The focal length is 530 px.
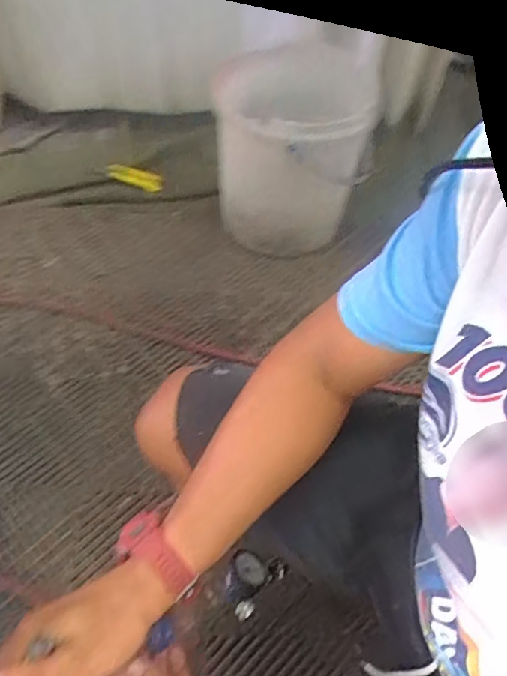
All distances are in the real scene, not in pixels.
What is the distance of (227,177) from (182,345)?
36.3cm

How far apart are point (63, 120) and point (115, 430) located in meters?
0.819

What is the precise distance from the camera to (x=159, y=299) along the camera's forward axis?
106.4 centimetres

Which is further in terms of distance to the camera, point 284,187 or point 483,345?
point 284,187

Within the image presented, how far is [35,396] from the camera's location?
0.943 m

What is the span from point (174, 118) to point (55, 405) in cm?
80.8

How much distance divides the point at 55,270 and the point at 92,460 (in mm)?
422

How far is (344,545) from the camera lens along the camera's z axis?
502 millimetres

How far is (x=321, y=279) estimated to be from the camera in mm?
1120

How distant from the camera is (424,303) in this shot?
1.197 feet

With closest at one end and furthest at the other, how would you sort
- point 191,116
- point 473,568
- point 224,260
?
point 473,568, point 224,260, point 191,116

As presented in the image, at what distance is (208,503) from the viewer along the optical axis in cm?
44.1

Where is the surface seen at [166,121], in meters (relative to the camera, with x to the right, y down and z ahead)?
(-0.218, -0.547, 1.343)

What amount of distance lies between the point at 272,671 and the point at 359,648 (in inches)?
5.03

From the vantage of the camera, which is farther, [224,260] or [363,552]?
[224,260]

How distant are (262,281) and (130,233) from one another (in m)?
0.320

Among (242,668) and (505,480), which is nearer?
(505,480)

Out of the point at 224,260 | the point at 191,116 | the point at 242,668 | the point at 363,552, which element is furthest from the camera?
the point at 191,116

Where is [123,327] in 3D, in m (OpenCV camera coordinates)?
(-0.250, -0.021, 1.022)

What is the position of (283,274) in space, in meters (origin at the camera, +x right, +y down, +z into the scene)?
(0.062, -0.132, 1.110)

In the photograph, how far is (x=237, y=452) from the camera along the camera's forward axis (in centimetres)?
44.7

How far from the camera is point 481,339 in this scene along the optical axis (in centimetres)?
33.5

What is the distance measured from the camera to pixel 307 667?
0.749 metres
